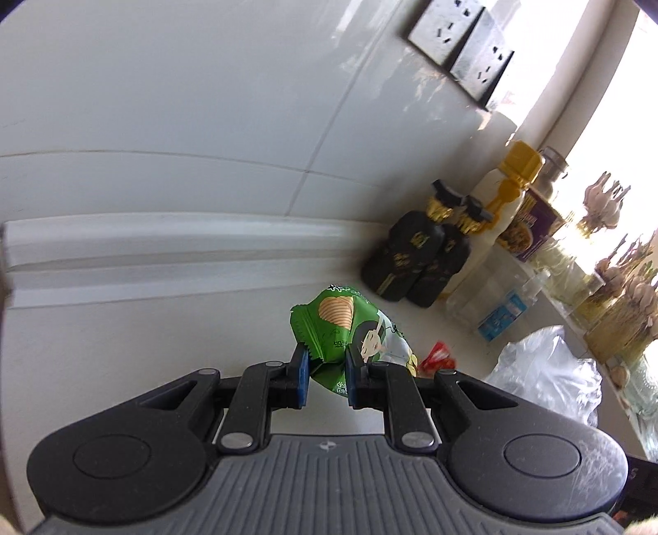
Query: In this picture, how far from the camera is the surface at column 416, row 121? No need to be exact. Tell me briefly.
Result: Approximately 241 mm.
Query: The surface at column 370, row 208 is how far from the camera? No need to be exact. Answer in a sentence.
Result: That's 301 mm.
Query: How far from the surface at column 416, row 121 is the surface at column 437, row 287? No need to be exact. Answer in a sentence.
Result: My estimate is 187 mm.
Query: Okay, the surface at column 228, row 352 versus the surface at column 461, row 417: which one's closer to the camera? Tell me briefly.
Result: Should be the surface at column 461, row 417.
